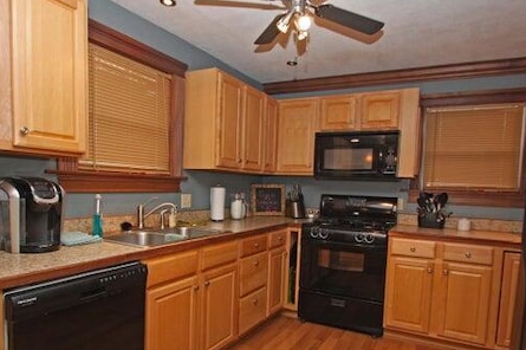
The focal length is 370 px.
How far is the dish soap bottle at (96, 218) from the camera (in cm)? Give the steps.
Endpoints: (97, 193), (97, 237)
Real size ≈ 27.4 cm
Size in the image = 237 − 193 = 44 px
Depth = focal length × real size ÷ size in the image = 370 × 27.4 ÷ 44 = 230.4 cm
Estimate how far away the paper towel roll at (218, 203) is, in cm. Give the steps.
Endpoints: (217, 185), (217, 221)
Real size ≈ 33.0 cm
Size in the image = 221 − 185 = 36 px
Depth = focal length × real size ÷ size in the image = 370 × 33.0 ÷ 36 = 339.2 cm
